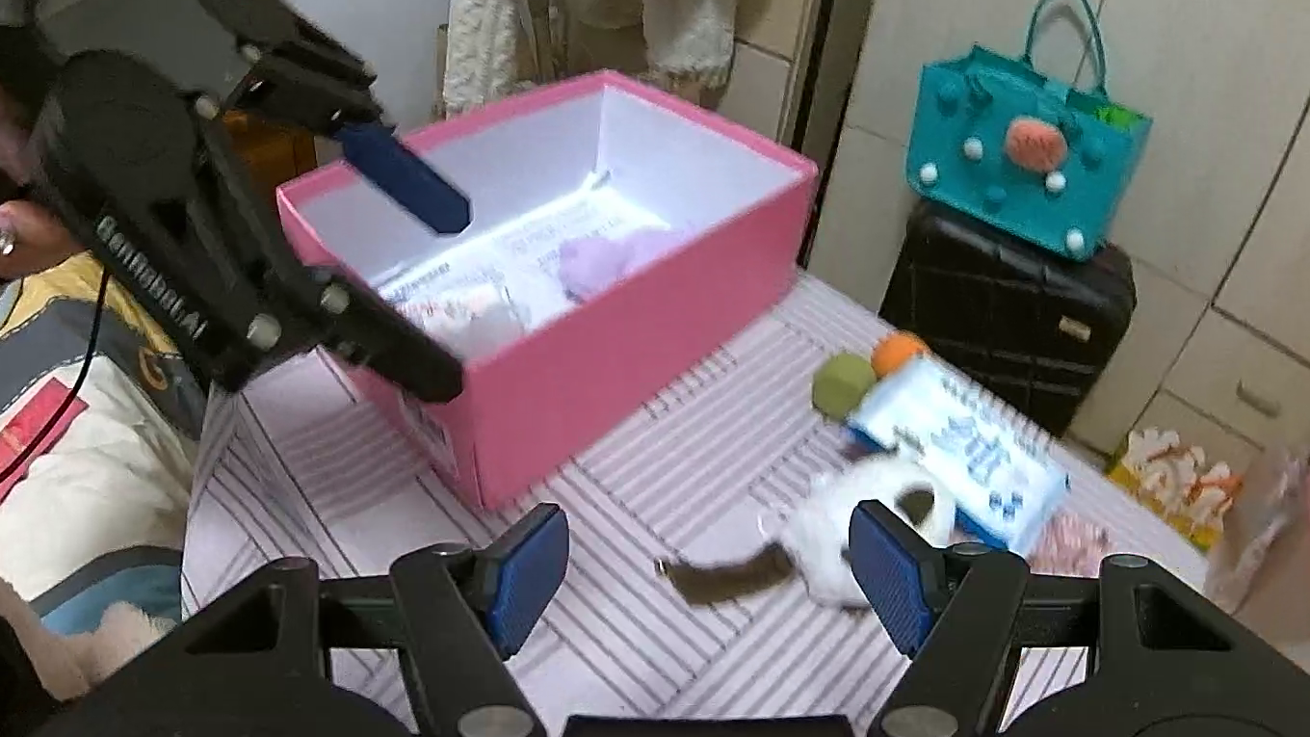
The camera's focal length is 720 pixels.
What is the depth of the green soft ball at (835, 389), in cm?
44.9
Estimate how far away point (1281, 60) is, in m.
0.696
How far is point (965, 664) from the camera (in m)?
0.068
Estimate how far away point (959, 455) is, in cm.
37.3
